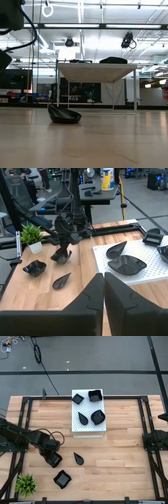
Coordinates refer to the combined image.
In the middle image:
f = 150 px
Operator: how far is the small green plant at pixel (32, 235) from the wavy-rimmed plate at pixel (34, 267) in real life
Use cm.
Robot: I'd say 18.6 centimetres.
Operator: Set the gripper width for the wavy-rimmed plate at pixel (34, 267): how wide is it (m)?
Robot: That'd be about 0.079 metres.
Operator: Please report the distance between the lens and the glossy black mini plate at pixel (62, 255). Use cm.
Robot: Roughly 75.2 centimetres.
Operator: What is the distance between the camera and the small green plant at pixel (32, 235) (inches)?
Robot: 31.0 inches.
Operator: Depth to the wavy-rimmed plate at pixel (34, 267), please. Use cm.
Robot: Its depth is about 69.2 centimetres.
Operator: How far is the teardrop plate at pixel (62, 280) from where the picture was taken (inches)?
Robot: Roughly 24.7 inches.
